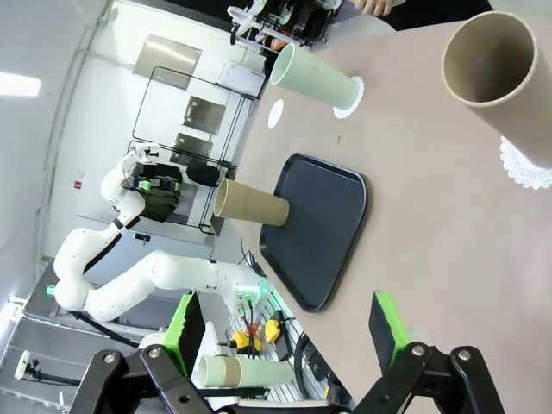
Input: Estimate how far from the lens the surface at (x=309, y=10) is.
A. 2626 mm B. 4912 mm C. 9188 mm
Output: A. 2626 mm
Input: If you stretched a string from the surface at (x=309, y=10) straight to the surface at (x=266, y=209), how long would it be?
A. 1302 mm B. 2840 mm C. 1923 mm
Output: B. 2840 mm
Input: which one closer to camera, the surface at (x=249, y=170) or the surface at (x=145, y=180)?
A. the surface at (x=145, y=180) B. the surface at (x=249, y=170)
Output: A. the surface at (x=145, y=180)
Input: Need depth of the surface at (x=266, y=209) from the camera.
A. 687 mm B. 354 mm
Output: A. 687 mm
